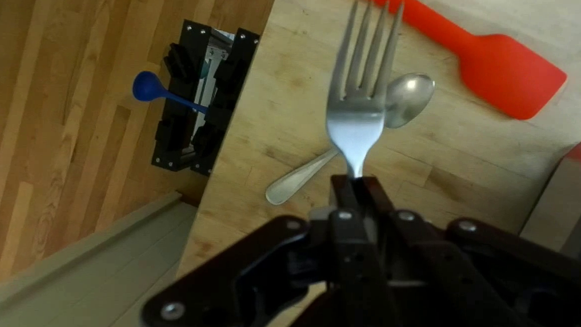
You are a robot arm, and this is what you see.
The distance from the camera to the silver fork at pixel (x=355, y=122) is 17.3 centimetres.
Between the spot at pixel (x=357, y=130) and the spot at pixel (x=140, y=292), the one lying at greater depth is the spot at pixel (x=140, y=292).
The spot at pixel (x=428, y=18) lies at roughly 33.5 centimetres from the camera.
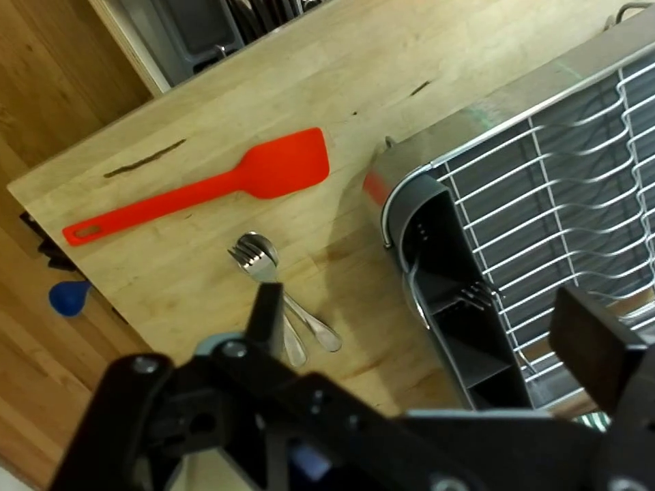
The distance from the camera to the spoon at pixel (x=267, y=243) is 50.6 centimetres.
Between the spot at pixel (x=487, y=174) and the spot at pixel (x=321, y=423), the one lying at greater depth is the spot at pixel (x=487, y=174).
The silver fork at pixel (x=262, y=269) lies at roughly 52.3 centimetres from the camera.
